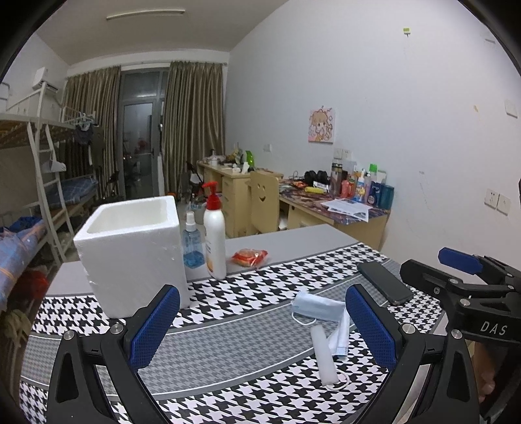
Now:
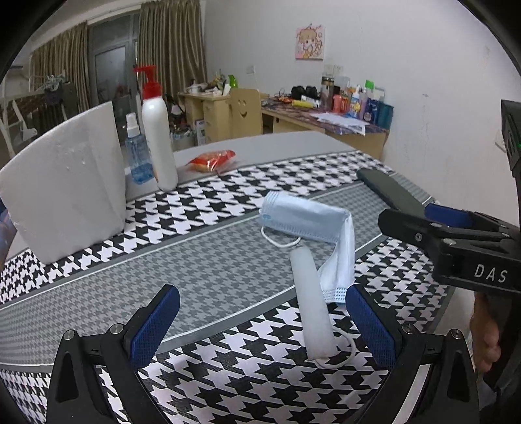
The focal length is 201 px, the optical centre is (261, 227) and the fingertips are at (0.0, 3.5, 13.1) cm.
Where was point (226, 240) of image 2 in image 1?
[269, 320]
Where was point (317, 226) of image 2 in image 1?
[327, 312]
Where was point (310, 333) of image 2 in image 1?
[323, 371]
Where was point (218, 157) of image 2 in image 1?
[256, 256]
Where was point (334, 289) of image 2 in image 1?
[336, 348]
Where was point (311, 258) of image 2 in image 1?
[322, 330]
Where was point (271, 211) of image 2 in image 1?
[299, 304]
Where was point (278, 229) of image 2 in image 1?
[303, 314]
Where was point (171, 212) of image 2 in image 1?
[226, 297]
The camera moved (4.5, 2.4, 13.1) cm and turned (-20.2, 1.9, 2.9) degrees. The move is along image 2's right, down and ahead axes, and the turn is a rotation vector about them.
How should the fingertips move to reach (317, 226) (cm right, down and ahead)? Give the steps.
In image 1: (327, 312)
Lens distortion: too large to triangulate
Depth by eye ~ 19.9 cm
Right of the camera = (x - centre x) * depth / focal length = (317 - 261) * 19.9 / 201 = 5.5 cm
Down from the camera = (y - centre y) * depth / focal length = (226 - 227) * 19.9 / 201 = -0.1 cm
Offset = (right, down, depth) - fingertips = (5.5, -0.1, 19.9) - (0.0, 3.5, 13.1) = (5.5, -3.6, 6.8) cm
Between the fingers? no
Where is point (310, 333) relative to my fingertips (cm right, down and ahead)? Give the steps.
In image 1: (323, 371)
Lens distortion: too large to triangulate
Depth by eye ~ 13.4 cm
Right of the camera ~ 3.7 cm
Down from the camera ~ 8.0 cm
Offset = (right, down, depth) - fingertips = (3.7, 8.0, 13.4) - (0.0, 3.5, 13.1) = (3.7, 4.5, 0.3) cm
Between the fingers? no
